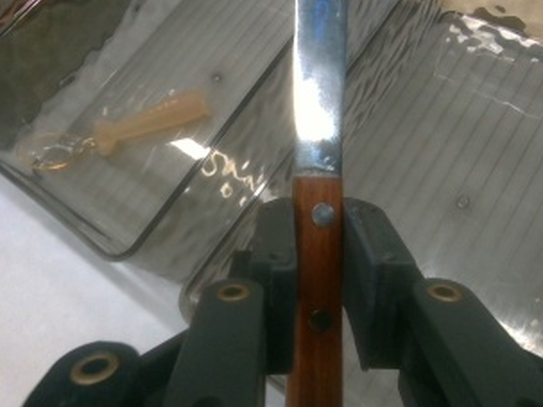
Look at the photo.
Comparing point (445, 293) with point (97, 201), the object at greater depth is point (97, 201).
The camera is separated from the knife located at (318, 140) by 8.7cm.
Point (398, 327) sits 7.2cm from the camera.
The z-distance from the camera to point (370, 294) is 7.1cm.
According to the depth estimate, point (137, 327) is 22.9cm from the camera.
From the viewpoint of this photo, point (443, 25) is 26.4cm away.
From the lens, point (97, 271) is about 24.4cm away.
